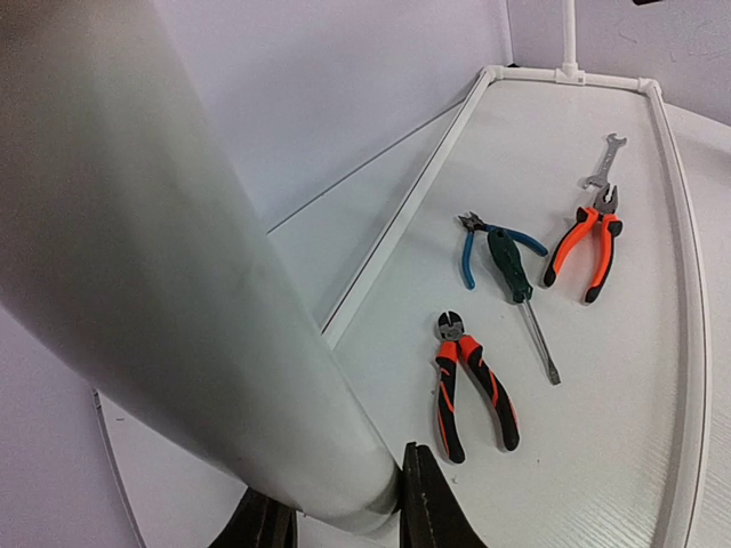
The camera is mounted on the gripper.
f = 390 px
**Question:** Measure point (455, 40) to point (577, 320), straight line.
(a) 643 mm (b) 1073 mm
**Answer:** (a)

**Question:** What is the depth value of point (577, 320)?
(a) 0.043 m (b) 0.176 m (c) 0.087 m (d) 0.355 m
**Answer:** (d)

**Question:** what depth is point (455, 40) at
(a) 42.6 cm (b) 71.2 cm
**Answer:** (b)

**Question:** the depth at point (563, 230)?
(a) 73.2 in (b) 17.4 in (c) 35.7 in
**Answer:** (b)

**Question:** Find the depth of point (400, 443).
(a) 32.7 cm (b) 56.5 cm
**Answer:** (a)

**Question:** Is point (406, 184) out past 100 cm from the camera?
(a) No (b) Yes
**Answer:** (a)

